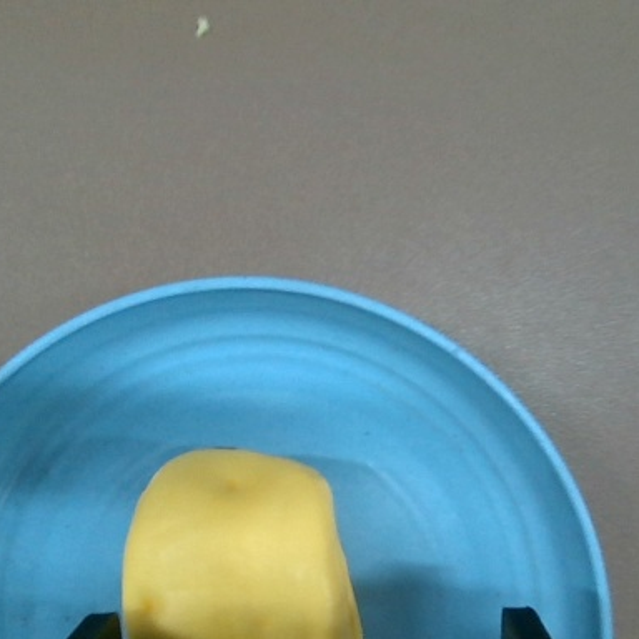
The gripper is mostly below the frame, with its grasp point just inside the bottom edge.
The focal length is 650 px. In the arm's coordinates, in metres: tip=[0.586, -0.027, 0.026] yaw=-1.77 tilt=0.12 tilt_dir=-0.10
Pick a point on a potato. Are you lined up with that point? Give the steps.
Potato: at (243, 624)
Spot straight below the gripper: (314, 636)
Error right in the image ≈ -0.014 m
Error up in the image ≈ 0.012 m
Image right, in the arm's axes = (cos(yaw), sin(yaw)) = (cos(-1.77), sin(-1.77)) = (-0.198, -0.980)
Image up, in the arm's axes = (-sin(yaw), cos(yaw)) = (0.980, -0.198)
Move = error right * image right + error up * image up = -0.014 * (-0.198, -0.980) + 0.012 * (0.980, -0.198) = (0.015, 0.011) m
Goal = tip + move = (0.586, -0.027) + (0.015, 0.011) = (0.601, -0.016) m
Distance to move = sqrt(0.015^2 + 0.011^2) = 0.019 m
Lined up (within 0.02 m)? 0.019 < 0.02, so yes
